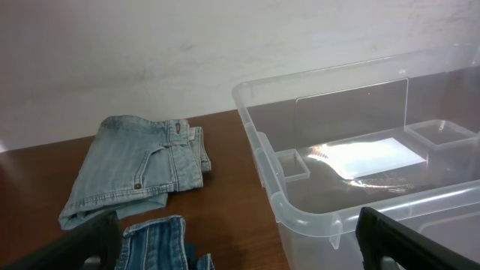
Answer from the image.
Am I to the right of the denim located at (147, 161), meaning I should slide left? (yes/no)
Yes
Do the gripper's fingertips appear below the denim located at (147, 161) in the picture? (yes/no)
Yes
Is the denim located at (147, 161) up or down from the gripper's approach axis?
Down
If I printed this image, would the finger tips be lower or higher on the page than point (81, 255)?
Higher
